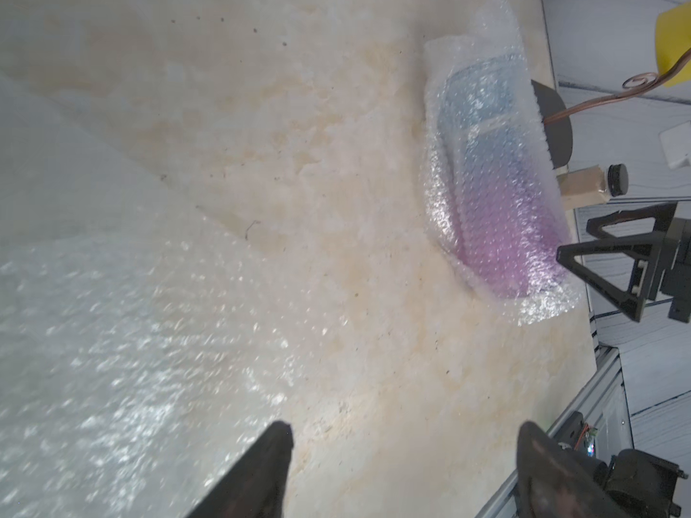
Only counting the approach direction, the bubble wrap at [494, 208] is forward of the fingertip plane by 9.0 inches.
With the gripper as reference, the bubble wrap at [494, 208] sits to the right.
